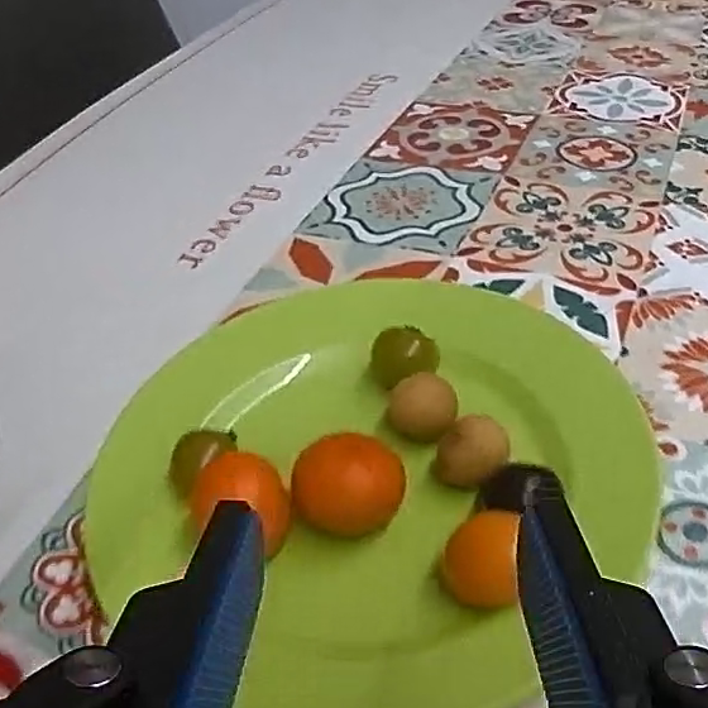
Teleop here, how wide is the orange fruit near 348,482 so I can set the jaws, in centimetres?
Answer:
4.1
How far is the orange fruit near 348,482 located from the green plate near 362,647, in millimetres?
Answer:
58
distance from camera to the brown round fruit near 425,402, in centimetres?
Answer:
30.5
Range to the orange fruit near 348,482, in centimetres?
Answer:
26.8
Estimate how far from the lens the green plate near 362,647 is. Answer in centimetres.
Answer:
24.4
